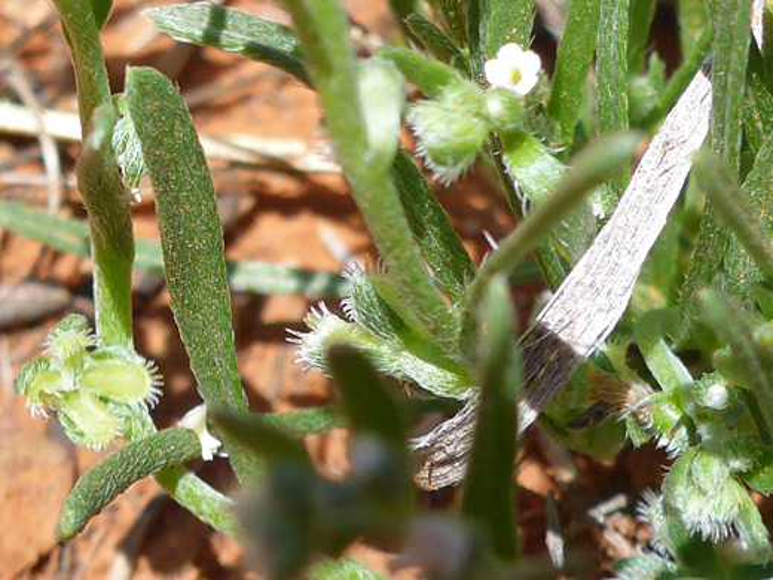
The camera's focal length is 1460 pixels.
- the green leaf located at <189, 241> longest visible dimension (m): 0.017
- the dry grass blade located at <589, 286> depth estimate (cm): 5.7
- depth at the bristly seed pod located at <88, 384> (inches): 2.5
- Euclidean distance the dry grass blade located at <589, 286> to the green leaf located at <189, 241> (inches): 0.6
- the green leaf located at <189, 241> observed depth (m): 0.060
